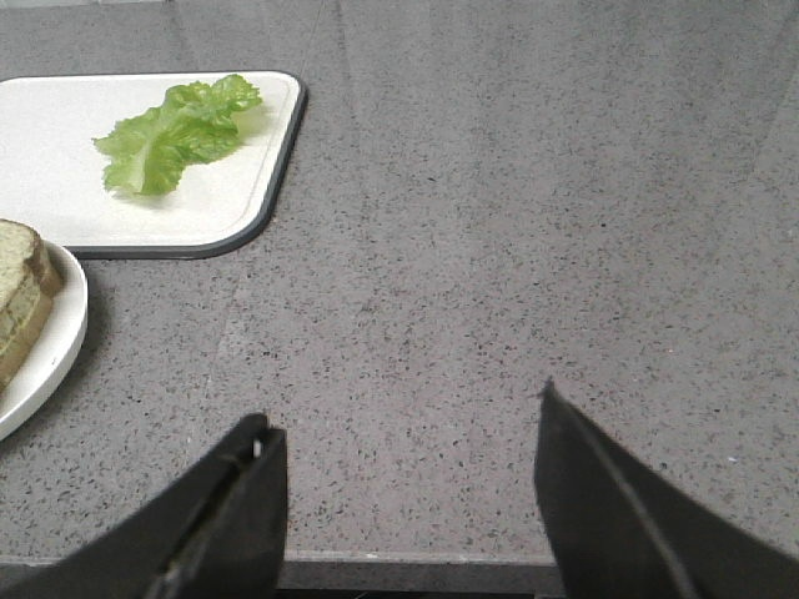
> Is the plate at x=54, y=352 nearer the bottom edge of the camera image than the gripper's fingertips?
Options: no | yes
no
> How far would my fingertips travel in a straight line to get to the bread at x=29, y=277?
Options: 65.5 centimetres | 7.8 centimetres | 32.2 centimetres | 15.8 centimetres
32.2 centimetres
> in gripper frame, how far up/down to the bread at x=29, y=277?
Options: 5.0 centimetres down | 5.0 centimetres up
5.0 centimetres down
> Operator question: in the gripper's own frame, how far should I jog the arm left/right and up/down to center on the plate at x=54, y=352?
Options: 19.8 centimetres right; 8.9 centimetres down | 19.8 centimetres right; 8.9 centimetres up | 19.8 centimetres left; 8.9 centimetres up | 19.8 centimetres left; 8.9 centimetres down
19.8 centimetres left; 8.9 centimetres down
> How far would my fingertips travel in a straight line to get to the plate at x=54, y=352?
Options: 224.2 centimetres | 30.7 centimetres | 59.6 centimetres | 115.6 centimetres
30.7 centimetres
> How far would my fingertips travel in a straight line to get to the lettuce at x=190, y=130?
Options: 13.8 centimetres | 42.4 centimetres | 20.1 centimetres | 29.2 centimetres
42.4 centimetres
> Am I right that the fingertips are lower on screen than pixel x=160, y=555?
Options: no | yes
no
